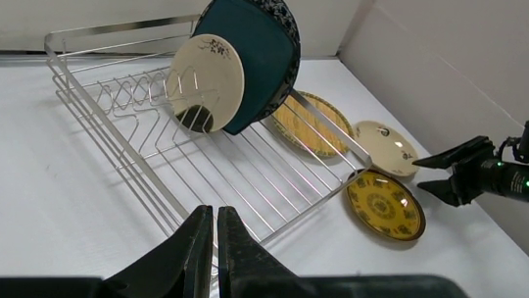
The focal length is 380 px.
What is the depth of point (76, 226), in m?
0.46
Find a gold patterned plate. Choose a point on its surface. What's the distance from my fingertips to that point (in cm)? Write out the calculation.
Where the fingertips would meet: pixel (213, 212), depth ≈ 14.9 cm
Gold patterned plate: pixel (384, 204), depth ≈ 66.4 cm
Forward = object depth - fingertip depth = 66.4 - 14.9 = 51.5 cm
Right of the fingertips ≈ 27.6 cm
Down from the fingertips ≈ 4.3 cm
Total distance = √(forward² + right² + down²) = √(51.5² + 27.6² + 4.3²) = 58.6 cm
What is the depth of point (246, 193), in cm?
58.1
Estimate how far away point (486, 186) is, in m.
0.61
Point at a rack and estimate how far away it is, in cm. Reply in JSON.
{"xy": [114, 86], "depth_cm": 64.5}
